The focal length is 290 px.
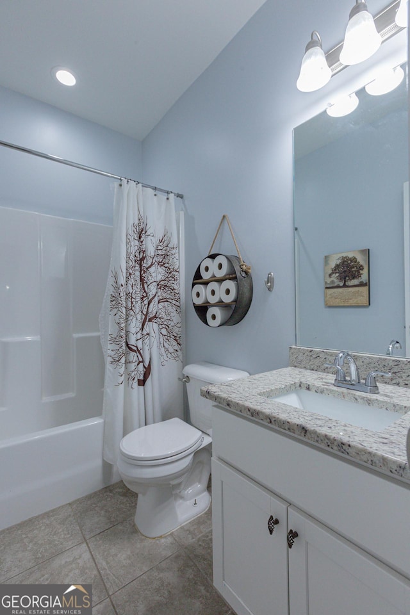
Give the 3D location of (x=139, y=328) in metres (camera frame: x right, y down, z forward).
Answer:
(-0.42, 0.14, 1.85)

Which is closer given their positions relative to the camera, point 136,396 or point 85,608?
point 85,608

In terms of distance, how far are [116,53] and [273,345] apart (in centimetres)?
206

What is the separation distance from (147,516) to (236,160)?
198 cm

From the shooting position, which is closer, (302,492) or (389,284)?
(302,492)

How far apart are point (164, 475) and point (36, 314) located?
1.57m

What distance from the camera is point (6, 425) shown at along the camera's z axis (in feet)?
6.68

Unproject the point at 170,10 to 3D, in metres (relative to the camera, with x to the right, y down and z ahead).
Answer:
(-0.19, -1.62, 1.59)

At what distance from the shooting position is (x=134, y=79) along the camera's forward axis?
6.75ft

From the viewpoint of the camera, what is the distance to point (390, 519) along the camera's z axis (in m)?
0.57

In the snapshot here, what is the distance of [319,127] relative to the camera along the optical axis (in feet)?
4.22

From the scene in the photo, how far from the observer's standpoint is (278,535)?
81cm

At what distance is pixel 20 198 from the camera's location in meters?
2.20

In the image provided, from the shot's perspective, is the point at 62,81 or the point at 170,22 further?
the point at 62,81

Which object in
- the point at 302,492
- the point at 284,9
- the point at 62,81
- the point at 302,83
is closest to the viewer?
the point at 302,492

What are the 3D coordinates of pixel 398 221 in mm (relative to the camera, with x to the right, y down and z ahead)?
(690, -305, 1037)

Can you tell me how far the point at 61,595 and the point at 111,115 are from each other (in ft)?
9.91

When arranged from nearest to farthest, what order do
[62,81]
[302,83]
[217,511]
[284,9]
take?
1. [217,511]
2. [302,83]
3. [284,9]
4. [62,81]

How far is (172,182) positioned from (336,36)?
1364 mm

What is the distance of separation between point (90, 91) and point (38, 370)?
6.93 ft

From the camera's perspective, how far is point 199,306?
6.04ft

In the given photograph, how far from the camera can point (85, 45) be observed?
5.87ft

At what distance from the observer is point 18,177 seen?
220cm
